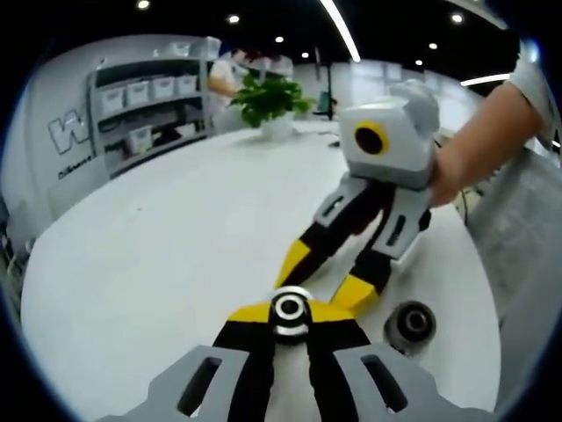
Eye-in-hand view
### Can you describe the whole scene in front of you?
A white table fills most of the view, with a round metallic part held between your yellow-tipped fingers and a dark cylindrical part lying to the right. A person's hand holds another gripper with matching yellow tips close to the part. In the background are a green plant, shelves with white bins and a person.

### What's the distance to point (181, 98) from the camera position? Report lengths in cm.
The distance between the lens and point (181, 98) is 157 cm.

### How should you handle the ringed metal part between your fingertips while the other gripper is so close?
Hold it steady and move slowly.

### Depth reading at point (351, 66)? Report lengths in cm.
By my estimate, point (351, 66) is 366 cm from the camera.

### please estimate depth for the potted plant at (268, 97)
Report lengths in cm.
The potted plant at (268, 97) has a depth from the camera of 63 cm.

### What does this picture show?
Two grippers with yellow fingertips meet around a small round metal part over a white table in a workroom.

